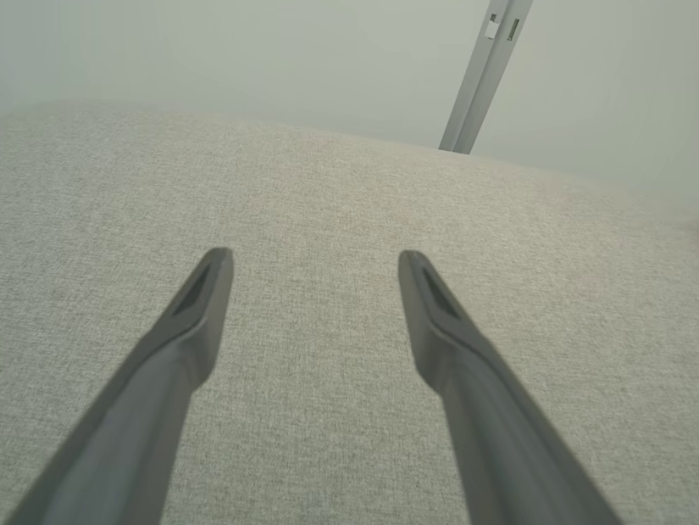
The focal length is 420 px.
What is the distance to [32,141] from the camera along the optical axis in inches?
12.97

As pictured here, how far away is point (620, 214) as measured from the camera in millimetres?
441

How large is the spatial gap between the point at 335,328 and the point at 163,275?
106 mm

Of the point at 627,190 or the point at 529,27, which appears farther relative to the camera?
the point at 529,27

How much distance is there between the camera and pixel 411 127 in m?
0.805

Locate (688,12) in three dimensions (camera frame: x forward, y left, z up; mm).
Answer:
(720, -585, 431)

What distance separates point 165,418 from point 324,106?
77.0 centimetres

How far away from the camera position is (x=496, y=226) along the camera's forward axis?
357 millimetres

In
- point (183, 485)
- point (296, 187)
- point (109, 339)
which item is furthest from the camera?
point (296, 187)

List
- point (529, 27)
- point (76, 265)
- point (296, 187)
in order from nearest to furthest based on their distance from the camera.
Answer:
point (76, 265) → point (296, 187) → point (529, 27)

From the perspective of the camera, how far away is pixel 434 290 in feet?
0.309

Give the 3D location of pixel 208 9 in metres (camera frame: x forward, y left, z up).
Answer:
(0.647, 0.236, 0.429)

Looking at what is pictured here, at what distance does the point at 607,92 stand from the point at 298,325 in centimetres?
84.3

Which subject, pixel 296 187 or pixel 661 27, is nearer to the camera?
pixel 296 187

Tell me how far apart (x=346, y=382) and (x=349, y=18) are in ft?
2.173

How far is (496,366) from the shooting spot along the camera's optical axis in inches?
3.00

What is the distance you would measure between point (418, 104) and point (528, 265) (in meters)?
0.546

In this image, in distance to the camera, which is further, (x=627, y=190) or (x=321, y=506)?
(x=627, y=190)

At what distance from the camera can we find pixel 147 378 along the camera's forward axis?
0.219 feet

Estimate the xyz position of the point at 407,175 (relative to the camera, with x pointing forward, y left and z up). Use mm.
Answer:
(406, -56, 86)

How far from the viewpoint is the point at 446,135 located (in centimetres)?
82.1

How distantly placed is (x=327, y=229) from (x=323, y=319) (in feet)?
0.280

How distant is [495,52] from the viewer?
74.0 centimetres
